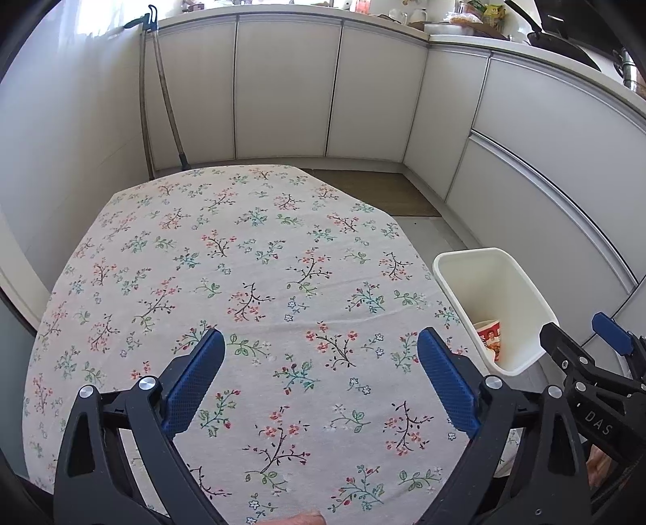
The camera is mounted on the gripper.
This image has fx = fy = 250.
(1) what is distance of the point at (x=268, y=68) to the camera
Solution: 28.3 inches
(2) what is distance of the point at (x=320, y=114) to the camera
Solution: 35.9 inches
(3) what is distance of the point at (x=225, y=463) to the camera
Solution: 5.9 inches
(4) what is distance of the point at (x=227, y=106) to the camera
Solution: 31.3 inches
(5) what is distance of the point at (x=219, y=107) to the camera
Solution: 31.0 inches
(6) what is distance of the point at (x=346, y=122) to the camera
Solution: 37.8 inches
